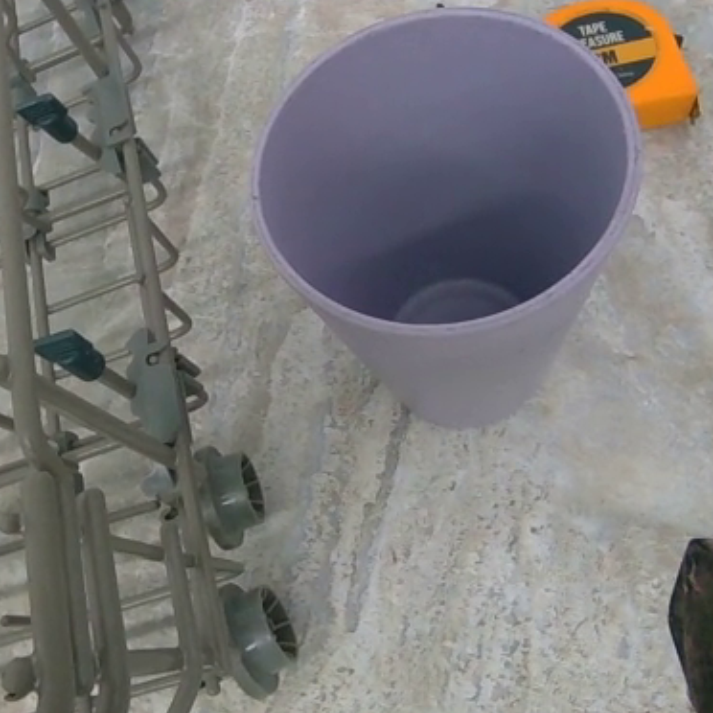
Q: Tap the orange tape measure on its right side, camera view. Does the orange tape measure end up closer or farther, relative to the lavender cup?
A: Closer.
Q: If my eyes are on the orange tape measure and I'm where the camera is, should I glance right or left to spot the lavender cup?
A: Left.
